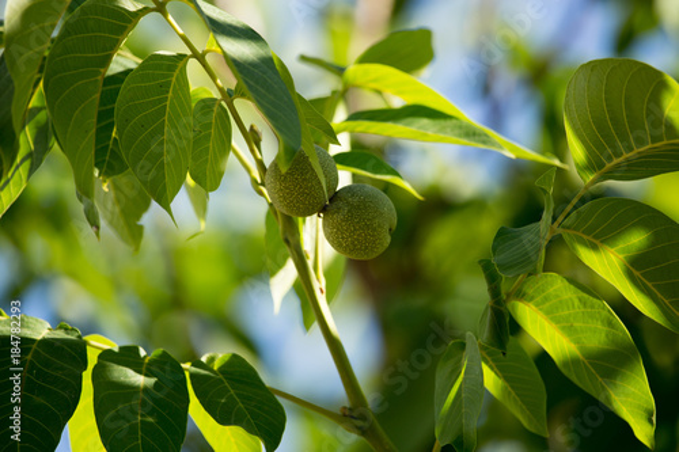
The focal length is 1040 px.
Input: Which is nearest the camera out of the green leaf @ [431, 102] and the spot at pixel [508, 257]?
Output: the spot at pixel [508, 257]
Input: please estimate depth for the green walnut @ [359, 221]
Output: 21.8 in
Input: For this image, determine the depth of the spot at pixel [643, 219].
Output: 19.9 in
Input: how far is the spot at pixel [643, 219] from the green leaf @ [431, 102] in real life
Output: 6.4 in
